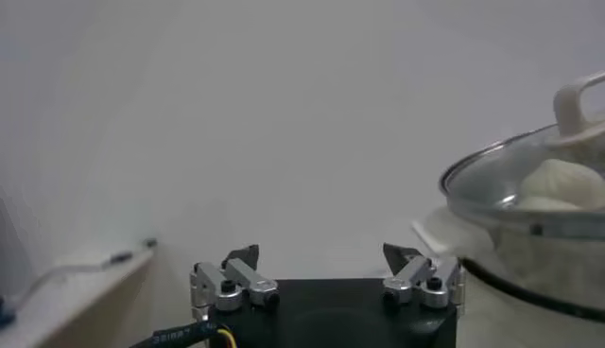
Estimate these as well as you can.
Tell me which of the baozi and the spot at pixel (450, 100) sits nearer to the lens. -> baozi
Locate the lid with one point. -> (501, 179)
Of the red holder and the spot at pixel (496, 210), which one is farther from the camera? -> not in the image
